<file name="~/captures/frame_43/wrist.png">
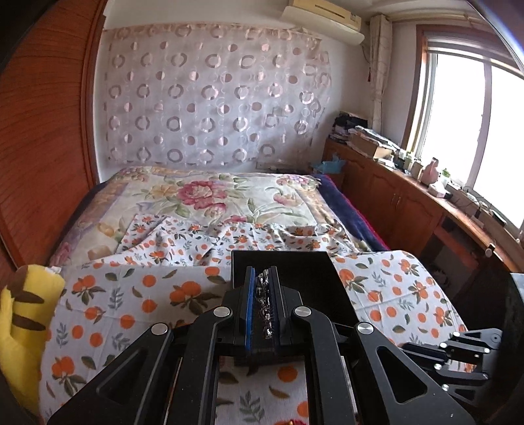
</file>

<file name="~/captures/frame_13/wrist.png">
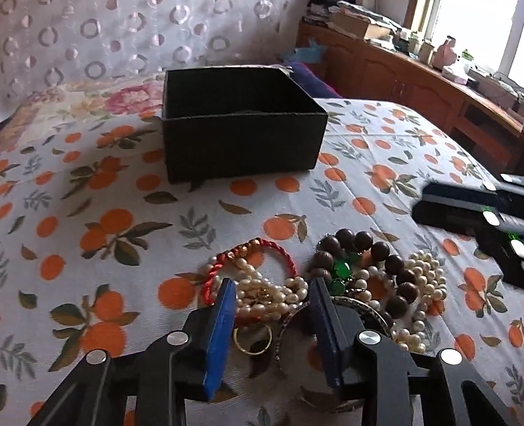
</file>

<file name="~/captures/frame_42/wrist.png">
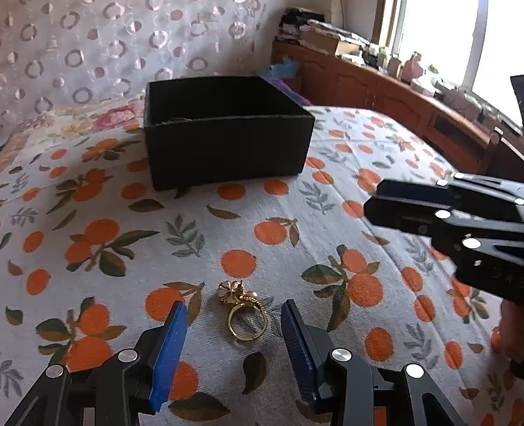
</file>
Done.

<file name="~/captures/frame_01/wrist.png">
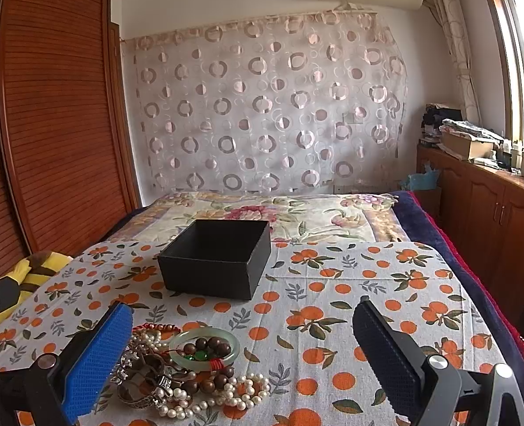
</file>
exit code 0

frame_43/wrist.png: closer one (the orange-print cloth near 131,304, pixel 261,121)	The orange-print cloth near 131,304
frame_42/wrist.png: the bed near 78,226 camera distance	0.152 m
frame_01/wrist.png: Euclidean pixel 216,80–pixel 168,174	0.946 m
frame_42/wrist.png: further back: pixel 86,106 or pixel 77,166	Pixel 86,106
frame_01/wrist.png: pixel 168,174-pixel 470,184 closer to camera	Pixel 470,184
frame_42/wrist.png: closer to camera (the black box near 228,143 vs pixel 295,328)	Pixel 295,328
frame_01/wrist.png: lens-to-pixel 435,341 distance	0.227 m
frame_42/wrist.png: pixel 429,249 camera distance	0.185 m
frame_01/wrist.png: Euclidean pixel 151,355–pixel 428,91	2.504 m
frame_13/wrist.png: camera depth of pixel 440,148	0.331 m
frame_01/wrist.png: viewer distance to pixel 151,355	0.222 m
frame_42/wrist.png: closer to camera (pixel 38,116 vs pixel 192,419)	Pixel 192,419
